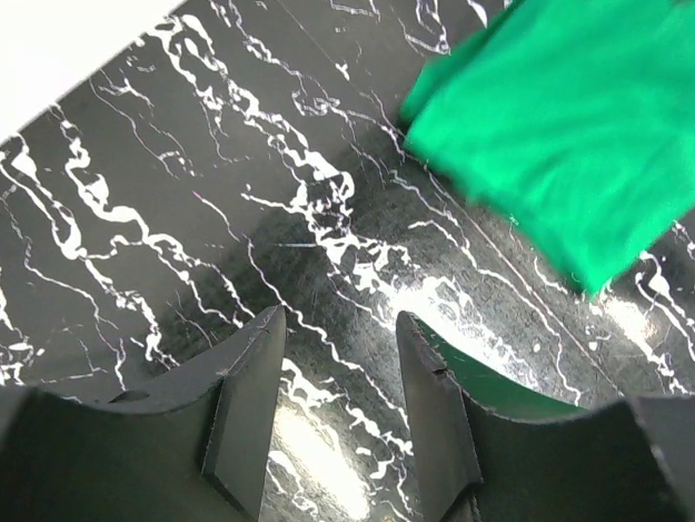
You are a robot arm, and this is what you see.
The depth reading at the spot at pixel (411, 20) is 0.374 meters.
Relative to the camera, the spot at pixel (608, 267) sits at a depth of 0.353 meters.
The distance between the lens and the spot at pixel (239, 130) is 0.358 meters.
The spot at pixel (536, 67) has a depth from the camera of 0.342 meters.
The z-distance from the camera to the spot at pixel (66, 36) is 0.354 meters.
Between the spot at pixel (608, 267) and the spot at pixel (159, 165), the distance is 0.377 meters.
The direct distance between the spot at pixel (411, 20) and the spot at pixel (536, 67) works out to 0.113 meters.
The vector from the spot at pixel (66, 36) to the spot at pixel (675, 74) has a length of 0.492 meters.
